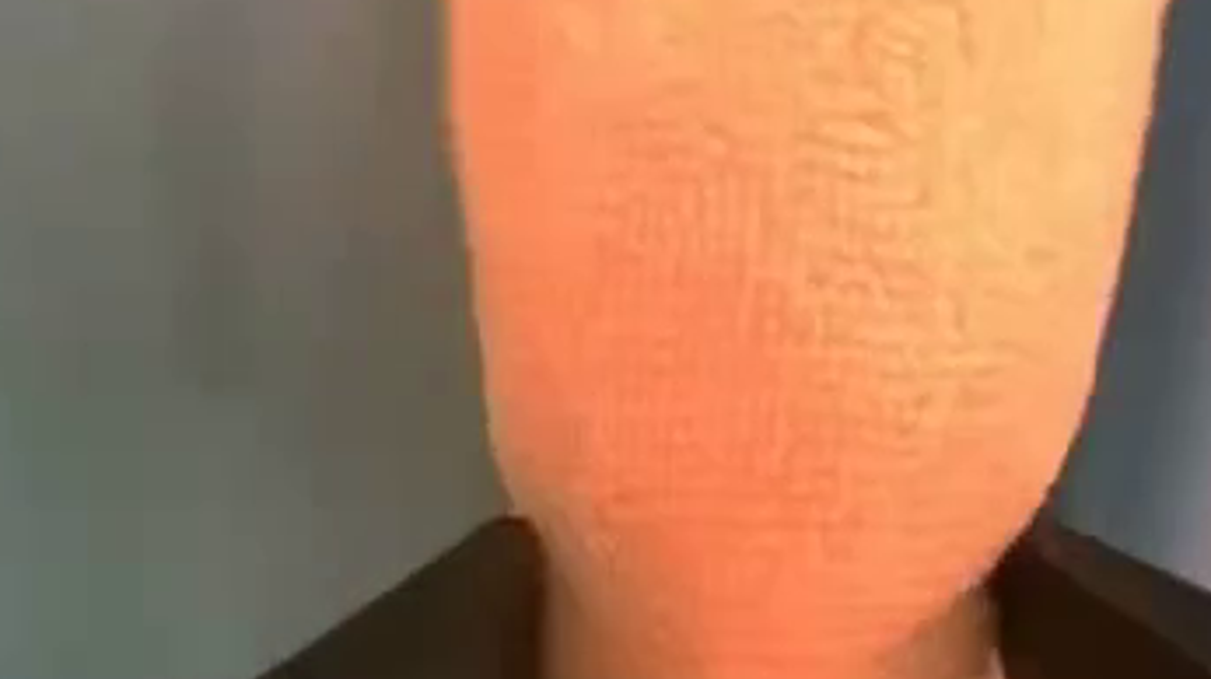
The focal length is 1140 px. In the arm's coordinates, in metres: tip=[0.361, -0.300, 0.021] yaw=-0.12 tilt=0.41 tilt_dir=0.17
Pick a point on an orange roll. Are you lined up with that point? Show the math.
Orange roll: pixel (750, 530)
Where the gripper would land: (762, 552)
Error right in the image ≈ -0.008 m
Error up in the image ≈ 0.009 m
Image right, in the arm's axes = (cos(yaw), sin(yaw)) = (cos(-0.12), sin(-0.12)) = (0.993, -0.120)
Image up, in the arm's axes = (-sin(yaw), cos(yaw)) = (0.120, 0.993)
Move = error right × image right + error up × image up = -0.008 × (0.993, -0.120) + 0.009 × (0.120, 0.993) = (-0.007, 0.010) m
New position = tip + move = (0.361, -0.300) + (-0.007, 0.010) = (0.354, -0.290) m
Distance to move = √((-0.007)² + 0.010²) = 0.012 m
Lined up (within 0.02 m)? 0.012 < 0.02, so yes
